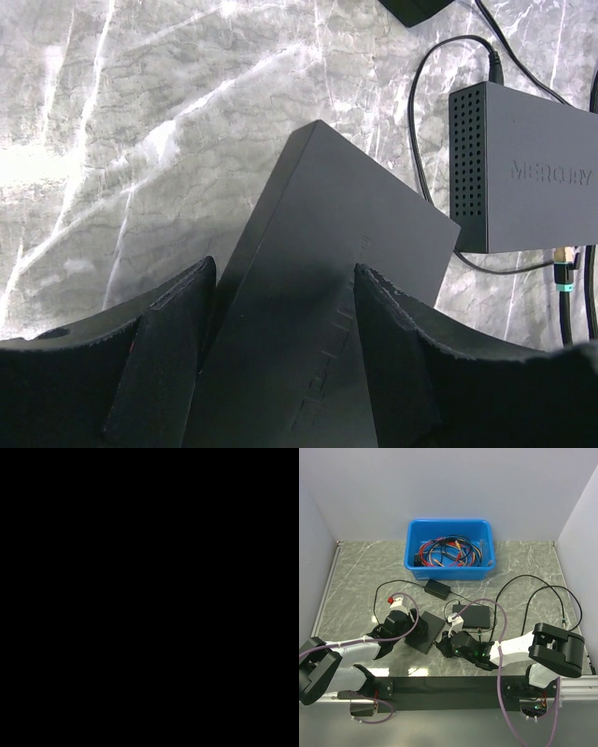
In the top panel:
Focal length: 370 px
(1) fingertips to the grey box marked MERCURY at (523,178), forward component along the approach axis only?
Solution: about 0.087 m
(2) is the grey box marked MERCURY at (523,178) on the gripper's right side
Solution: yes
